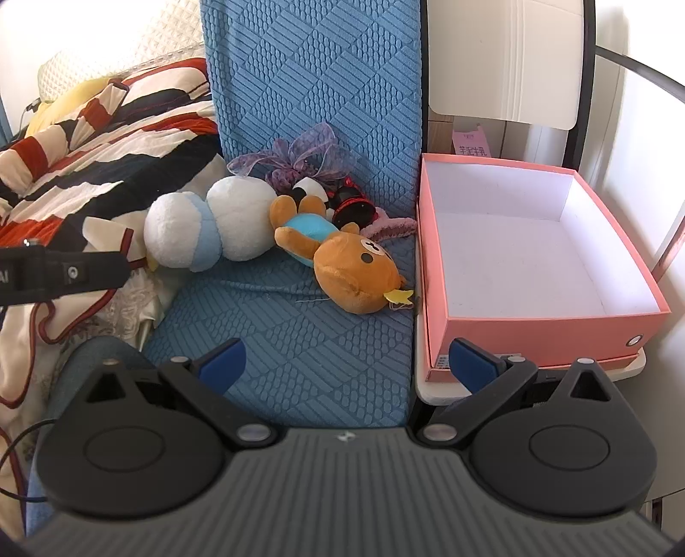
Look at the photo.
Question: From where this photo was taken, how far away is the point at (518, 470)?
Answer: 4 cm

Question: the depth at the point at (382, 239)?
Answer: 50 cm

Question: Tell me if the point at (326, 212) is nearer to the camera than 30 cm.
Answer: no

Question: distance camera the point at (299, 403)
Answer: 34 cm

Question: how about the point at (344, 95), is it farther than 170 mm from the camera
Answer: yes

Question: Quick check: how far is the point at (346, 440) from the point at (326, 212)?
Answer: 43 cm

